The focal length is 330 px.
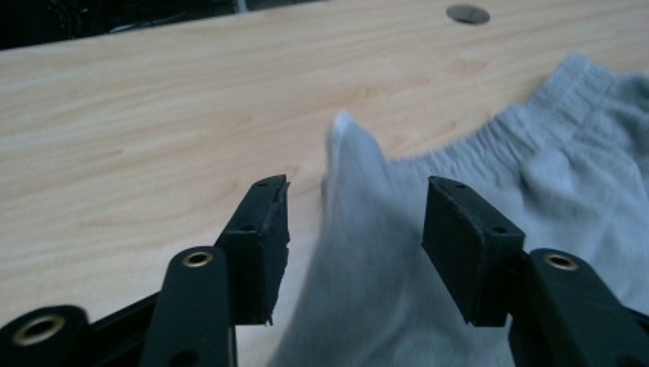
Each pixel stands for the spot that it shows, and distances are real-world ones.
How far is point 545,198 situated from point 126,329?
0.235m

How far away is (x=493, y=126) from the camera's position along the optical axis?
255mm

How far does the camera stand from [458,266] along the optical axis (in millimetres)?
83

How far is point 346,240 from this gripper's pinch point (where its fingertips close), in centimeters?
8.4

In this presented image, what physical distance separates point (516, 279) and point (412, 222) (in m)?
0.130

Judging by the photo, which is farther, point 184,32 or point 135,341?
point 184,32

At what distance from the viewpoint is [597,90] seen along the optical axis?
10.36 inches

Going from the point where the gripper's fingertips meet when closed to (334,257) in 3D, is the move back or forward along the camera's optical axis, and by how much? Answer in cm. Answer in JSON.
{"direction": "forward", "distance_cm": 7.5}

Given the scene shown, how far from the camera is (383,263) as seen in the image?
7.27 inches

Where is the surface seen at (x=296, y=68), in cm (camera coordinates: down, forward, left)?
(-10.9, 31.2, 2.7)

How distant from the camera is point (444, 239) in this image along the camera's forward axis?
9.1cm

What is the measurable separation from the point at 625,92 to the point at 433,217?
0.886 ft

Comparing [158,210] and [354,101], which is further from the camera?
[354,101]

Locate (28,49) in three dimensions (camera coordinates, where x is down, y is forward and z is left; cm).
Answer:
(-13.1, 32.3, 29.0)

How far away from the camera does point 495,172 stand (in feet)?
0.767

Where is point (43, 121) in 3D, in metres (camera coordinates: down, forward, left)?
(-0.050, 0.263, 0.224)

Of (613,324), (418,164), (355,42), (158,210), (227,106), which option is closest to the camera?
(613,324)

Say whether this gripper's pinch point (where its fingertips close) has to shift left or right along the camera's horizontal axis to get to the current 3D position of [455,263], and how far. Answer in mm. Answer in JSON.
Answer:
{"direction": "right", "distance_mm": 24}

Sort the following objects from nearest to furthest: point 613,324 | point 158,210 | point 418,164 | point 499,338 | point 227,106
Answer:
1. point 613,324
2. point 499,338
3. point 158,210
4. point 418,164
5. point 227,106

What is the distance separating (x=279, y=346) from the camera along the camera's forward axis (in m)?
0.166

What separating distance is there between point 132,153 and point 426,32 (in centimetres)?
30.9

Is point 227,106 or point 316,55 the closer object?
point 227,106

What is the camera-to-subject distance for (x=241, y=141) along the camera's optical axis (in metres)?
0.253

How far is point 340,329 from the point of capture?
169mm

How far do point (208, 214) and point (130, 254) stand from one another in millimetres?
49

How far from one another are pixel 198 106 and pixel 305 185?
0.404ft

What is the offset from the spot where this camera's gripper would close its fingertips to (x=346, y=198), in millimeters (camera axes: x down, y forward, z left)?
(1, 97, -4)
